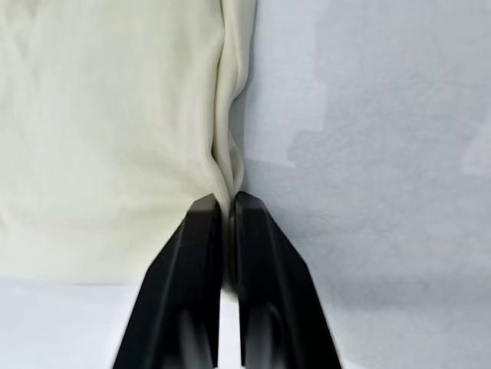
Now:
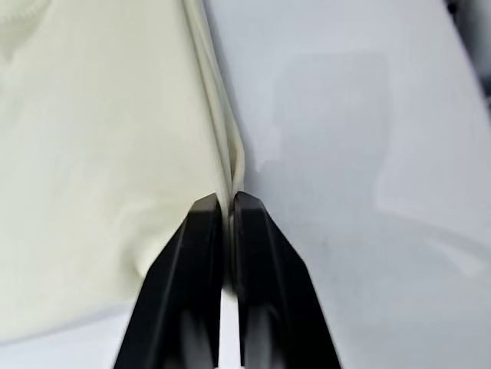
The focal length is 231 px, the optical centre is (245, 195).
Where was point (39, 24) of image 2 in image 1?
out of view
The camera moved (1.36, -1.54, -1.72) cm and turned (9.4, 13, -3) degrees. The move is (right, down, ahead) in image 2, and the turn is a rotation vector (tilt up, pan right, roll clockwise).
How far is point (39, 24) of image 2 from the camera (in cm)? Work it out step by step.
Same point in image 1: out of view, so can't triangulate
Depth by eye ~ 14.3 cm
